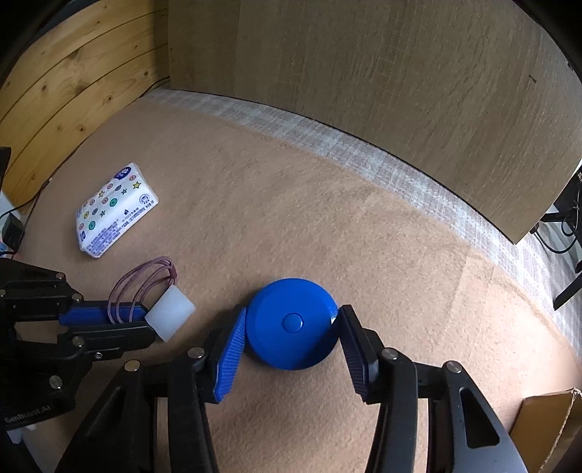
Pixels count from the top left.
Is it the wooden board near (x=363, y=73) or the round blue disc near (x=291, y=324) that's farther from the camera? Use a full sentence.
Measured from the camera, the farther of the wooden board near (x=363, y=73) and the round blue disc near (x=291, y=324) is the wooden board.
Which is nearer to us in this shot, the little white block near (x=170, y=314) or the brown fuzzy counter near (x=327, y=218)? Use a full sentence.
From the camera's viewpoint, the closer of the little white block near (x=170, y=314) and the brown fuzzy counter near (x=327, y=218) is the little white block.
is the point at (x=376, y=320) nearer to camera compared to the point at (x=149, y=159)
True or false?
true
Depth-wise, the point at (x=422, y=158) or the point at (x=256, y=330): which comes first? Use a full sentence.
In the comparison between the point at (x=422, y=158) and the point at (x=256, y=330), the closer to the camera is the point at (x=256, y=330).
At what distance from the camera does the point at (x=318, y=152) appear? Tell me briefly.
The point at (x=318, y=152) sits 19.0 centimeters from the camera.
